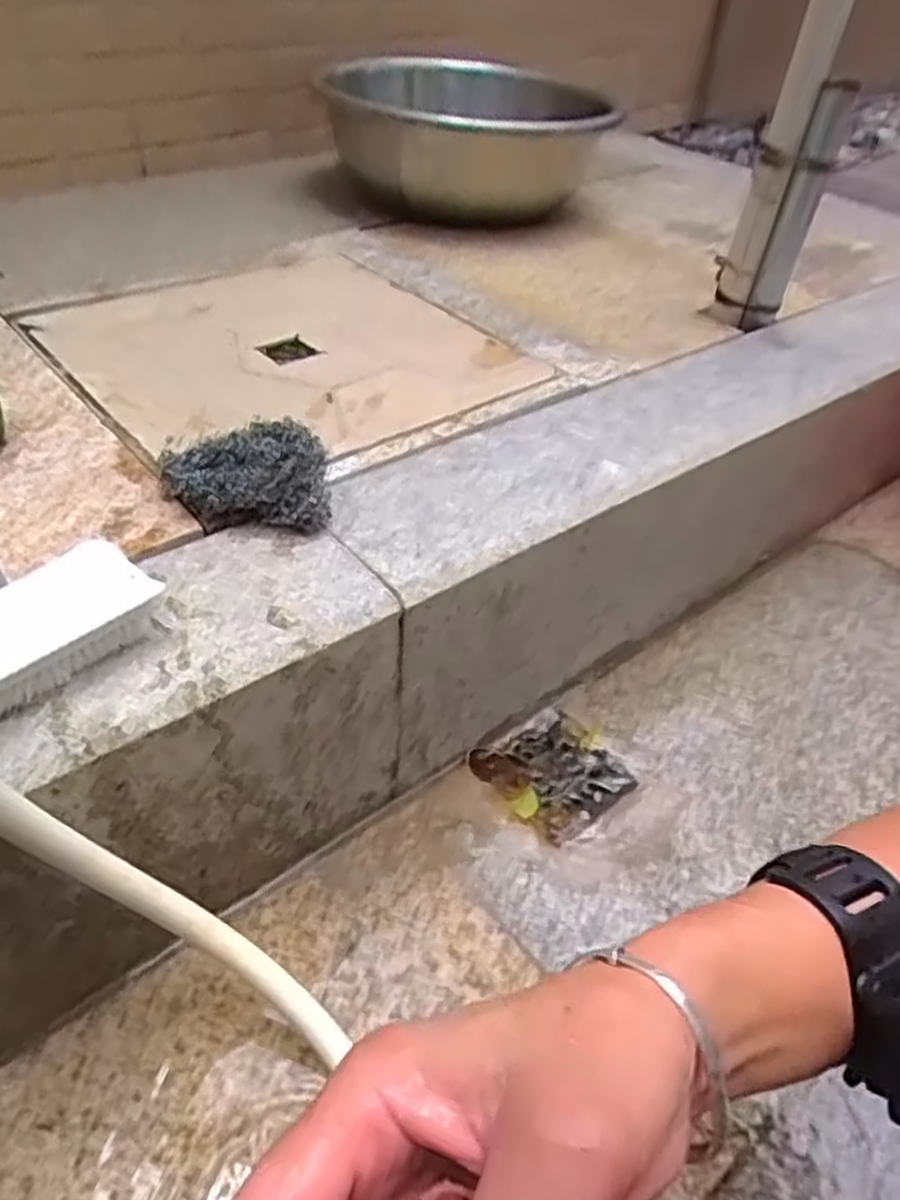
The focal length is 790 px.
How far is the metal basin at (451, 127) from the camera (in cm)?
99.8
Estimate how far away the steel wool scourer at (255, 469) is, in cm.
49.6
